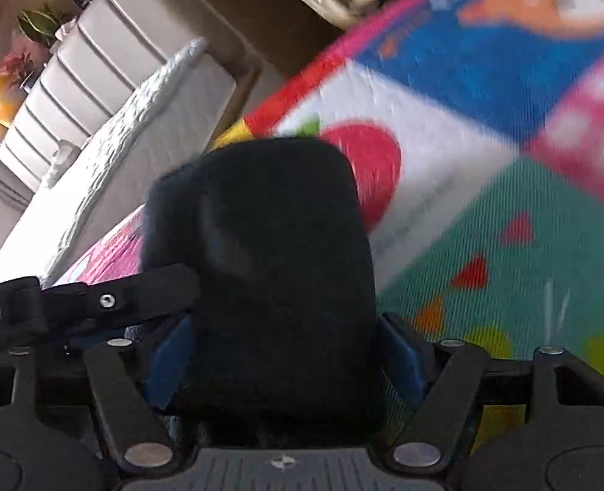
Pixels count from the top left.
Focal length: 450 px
### Looking at this photo, what's the depth of point <435, 83>? Answer in a sentence.
Point <435, 83> has a depth from the camera of 0.23 meters.

### Please tell me the depth of point <288, 36> as seen from the camera. Answer in a sentence.
The distance between the lens and point <288, 36> is 1.42 meters.

### How long would a straight line from point <288, 36> to point <389, 214> be? Answer in a sentence.
The vector from point <288, 36> to point <389, 214> has a length of 1.40 meters.

### Point <230, 66> is how far from the camera? Answer in a sentence.
Relative to the camera, point <230, 66> sits at a depth of 1.21 meters.

### How far away does point <253, 329> sit from the point where this was shot? Answer in a sentence.
The z-distance from the camera to point <253, 329> is 0.13 meters.

### How far from the camera would you say point <103, 49> is? Answer in a sentence.
The range from the camera to point <103, 49> is 1.23 meters.

### Range to point <389, 214>? Answer in a sentence.
Looking through the camera, point <389, 214> is about 0.20 meters away.

